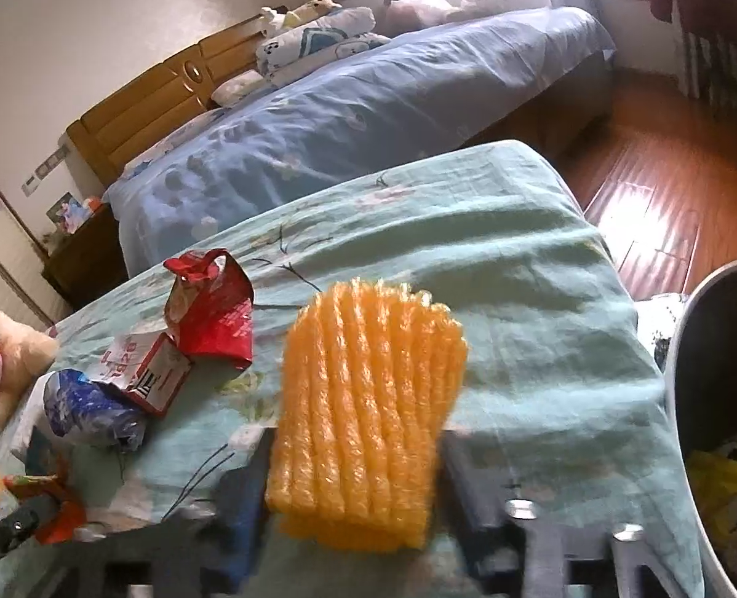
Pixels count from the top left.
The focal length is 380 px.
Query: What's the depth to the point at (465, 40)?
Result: 688 millimeters
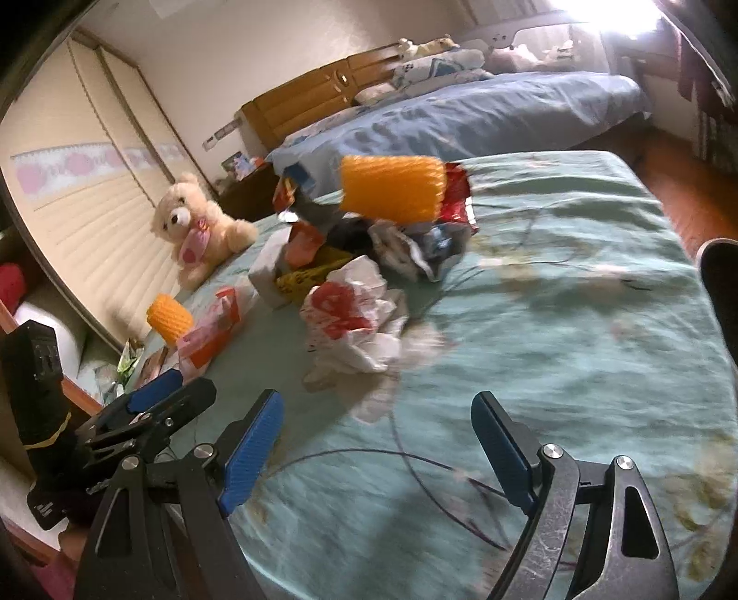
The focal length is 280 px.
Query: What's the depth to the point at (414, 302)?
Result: 193 millimeters
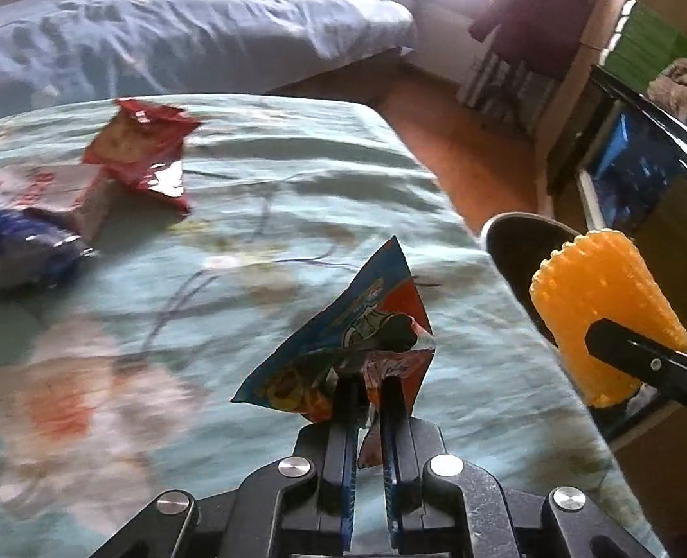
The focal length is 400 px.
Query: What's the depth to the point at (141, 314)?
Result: 171 millimeters
